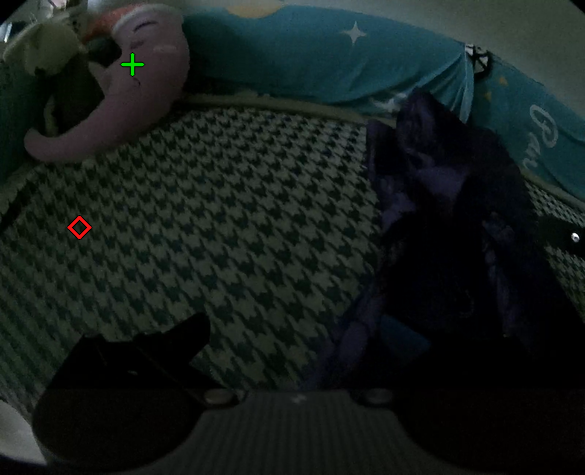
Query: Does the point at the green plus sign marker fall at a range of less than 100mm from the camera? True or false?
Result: false
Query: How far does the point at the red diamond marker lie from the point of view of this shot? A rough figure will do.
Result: The point at the red diamond marker sits about 228mm away.
